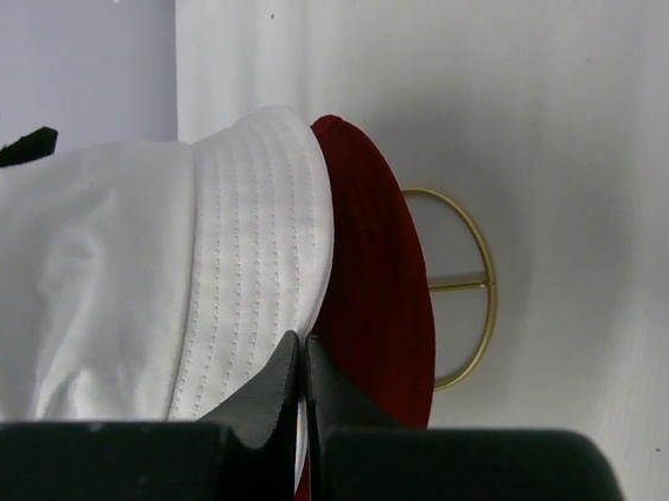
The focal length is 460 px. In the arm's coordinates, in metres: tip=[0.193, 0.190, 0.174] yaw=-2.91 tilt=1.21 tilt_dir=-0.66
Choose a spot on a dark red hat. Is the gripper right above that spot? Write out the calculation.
Dark red hat: pixel (376, 322)
Spot straight below the gripper: (400, 325)
Offset right in the picture ≈ -0.006 m
Offset up in the picture ≈ 0.001 m
Picture right, in the arm's axes = (cos(yaw), sin(yaw)) = (cos(-2.91), sin(-2.91)) = (-0.973, -0.230)
Picture up, in the arm's axes = (-sin(yaw), cos(yaw)) = (0.230, -0.973)
Move = offset right · picture right + offset up · picture up = -0.006 · (-0.973, -0.230) + 0.001 · (0.230, -0.973) = (0.006, 0.000) m
Goal = tip + move = (0.193, 0.190) + (0.006, 0.000) = (0.199, 0.190) m
Length of the move = √(0.006² + 0.000²) = 0.006 m
Lined up (within 0.02 m)? 0.006 < 0.02, so yes
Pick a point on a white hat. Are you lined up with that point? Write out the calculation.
White hat: pixel (73, 322)
Spot straight below the gripper: (400, 325)
Offset right in the picture ≈ -0.077 m
Offset up in the picture ≈ 0.000 m
Picture right, in the arm's axes = (cos(yaw), sin(yaw)) = (cos(-2.91), sin(-2.91)) = (-0.973, -0.230)
Picture up, in the arm's axes = (-sin(yaw), cos(yaw)) = (0.230, -0.973)
Move = offset right · picture right + offset up · picture up = -0.077 · (-0.973, -0.230) + 0.000 · (0.230, -0.973) = (0.075, 0.018) m
Goal = tip + move = (0.193, 0.190) + (0.075, 0.018) = (0.268, 0.208) m
Length of the move = √(0.075² + 0.018²) = 0.077 m
Lined up (within 0.02 m)? 0.077 ≥ 0.02, so no
